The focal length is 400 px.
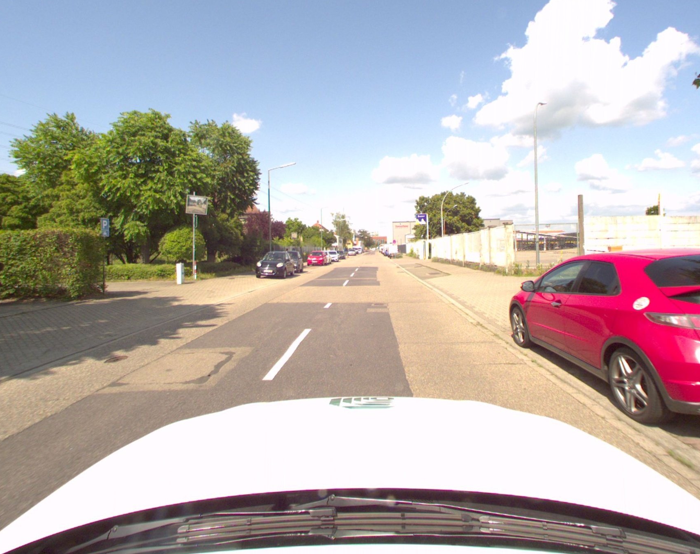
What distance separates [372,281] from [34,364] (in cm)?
1347

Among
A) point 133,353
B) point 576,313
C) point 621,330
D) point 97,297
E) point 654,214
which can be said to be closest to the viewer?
point 621,330

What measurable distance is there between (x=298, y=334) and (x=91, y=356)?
3.20 metres

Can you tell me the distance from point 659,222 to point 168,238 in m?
23.1

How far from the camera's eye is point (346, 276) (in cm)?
2172

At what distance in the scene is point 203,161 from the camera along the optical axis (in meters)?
22.5

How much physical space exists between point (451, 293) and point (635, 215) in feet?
33.8

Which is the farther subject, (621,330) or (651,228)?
(651,228)

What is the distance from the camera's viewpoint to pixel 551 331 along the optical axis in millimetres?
4988

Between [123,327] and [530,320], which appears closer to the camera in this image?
[530,320]

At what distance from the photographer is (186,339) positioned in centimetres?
730

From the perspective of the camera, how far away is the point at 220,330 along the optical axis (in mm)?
7948

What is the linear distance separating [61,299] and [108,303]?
1747 mm

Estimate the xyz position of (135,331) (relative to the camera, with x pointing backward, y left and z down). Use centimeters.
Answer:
(-821, 434, 106)

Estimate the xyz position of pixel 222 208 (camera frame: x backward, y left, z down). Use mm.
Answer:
(-28557, 9199, -4890)

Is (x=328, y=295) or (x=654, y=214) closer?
(x=328, y=295)

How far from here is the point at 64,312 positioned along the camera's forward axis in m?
10.3

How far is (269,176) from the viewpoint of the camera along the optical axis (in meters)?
33.6

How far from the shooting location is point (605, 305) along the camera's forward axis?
382cm

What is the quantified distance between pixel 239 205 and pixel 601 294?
93.1 ft

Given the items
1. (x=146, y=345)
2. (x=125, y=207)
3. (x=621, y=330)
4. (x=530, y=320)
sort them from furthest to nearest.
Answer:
(x=125, y=207) > (x=146, y=345) > (x=530, y=320) > (x=621, y=330)

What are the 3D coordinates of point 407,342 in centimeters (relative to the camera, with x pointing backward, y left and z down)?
(-659, -94, 103)

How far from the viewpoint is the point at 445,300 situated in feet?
37.5
